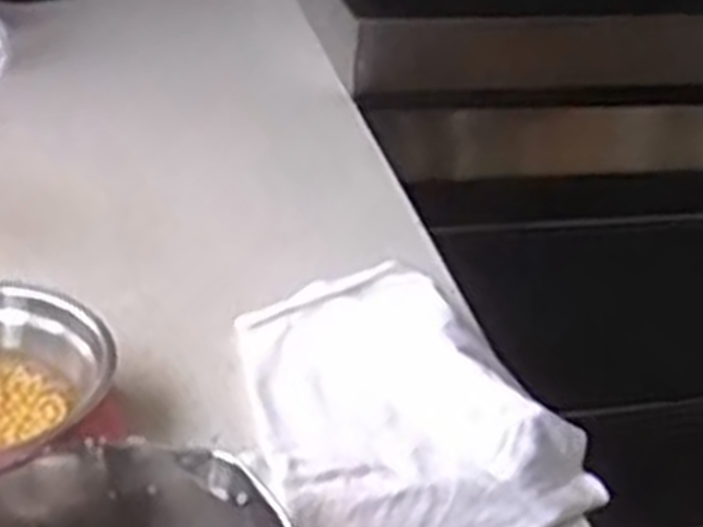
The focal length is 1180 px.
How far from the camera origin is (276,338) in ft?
2.617

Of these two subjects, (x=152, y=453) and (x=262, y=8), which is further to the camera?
(x=262, y=8)

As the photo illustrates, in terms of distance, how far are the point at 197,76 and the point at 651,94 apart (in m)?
0.516

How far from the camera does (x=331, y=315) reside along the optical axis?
31.31 inches

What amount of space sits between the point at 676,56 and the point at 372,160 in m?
0.424

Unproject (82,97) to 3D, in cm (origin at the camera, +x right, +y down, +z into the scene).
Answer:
(-25.4, -15.7, 113.8)

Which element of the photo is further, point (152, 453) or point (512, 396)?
point (512, 396)

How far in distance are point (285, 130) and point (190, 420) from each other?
0.459m

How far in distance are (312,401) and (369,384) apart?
1.47 inches

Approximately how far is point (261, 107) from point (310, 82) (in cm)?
7.5

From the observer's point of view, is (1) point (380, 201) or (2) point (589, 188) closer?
(1) point (380, 201)

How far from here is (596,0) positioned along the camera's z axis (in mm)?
1555

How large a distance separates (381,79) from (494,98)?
0.135 meters

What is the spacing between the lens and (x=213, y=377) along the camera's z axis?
2.567 feet

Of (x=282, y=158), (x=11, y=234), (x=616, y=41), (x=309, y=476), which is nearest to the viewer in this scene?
(x=309, y=476)

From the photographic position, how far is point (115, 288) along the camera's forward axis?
33.17 inches

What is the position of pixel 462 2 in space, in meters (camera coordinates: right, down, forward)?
(0.153, -0.359, 1.613)

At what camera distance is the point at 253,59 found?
1.289 metres

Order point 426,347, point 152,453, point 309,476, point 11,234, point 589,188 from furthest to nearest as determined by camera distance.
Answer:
point 589,188 > point 11,234 > point 426,347 > point 309,476 > point 152,453

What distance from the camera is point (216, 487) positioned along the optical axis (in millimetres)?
580

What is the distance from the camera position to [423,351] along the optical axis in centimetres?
75.1

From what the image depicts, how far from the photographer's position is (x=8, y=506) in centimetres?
57.1

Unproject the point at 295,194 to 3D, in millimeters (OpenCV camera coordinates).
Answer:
(-49, -61, 1059)
